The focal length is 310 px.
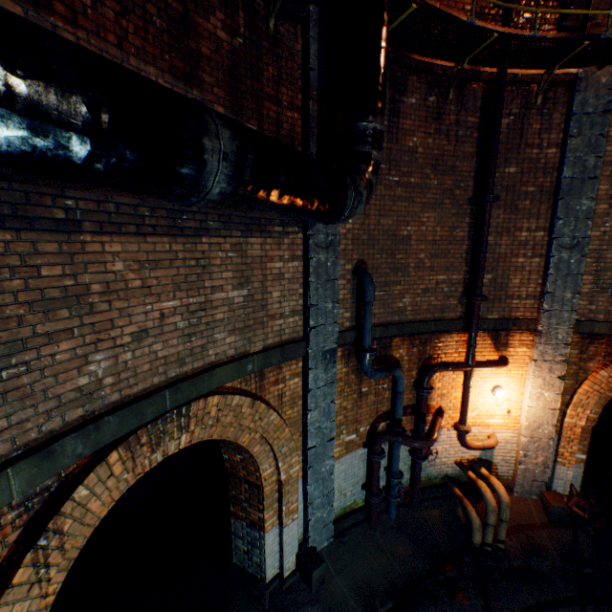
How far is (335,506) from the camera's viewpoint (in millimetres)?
6598

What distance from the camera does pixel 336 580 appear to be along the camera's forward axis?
5887 millimetres

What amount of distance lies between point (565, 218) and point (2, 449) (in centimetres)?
904

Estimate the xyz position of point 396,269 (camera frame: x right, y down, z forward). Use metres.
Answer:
(1.84, -0.75, 6.22)

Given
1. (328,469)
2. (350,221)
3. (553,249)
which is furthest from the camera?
(553,249)

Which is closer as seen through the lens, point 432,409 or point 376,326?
point 376,326

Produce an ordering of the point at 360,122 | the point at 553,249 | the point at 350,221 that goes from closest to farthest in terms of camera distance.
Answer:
the point at 360,122 → the point at 350,221 → the point at 553,249

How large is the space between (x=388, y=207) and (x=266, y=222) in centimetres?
266

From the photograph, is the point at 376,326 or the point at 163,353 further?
the point at 376,326

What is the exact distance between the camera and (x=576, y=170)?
6086 millimetres

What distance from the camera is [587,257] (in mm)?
6508

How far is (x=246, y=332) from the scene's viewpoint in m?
4.52

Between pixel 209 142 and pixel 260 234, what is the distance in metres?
2.72

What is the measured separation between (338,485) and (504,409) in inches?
172

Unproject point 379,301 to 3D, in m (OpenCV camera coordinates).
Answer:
(1.48, -0.09, 6.20)

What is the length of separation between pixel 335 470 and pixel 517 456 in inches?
183

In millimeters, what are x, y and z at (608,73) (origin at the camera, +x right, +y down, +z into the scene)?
(5656, -4352, 5719)

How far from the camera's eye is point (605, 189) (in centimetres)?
622

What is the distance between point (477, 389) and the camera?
726 centimetres

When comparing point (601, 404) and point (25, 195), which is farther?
point (601, 404)

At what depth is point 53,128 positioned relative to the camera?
1.17 meters

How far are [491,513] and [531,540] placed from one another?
1433mm

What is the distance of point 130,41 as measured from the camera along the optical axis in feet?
9.45
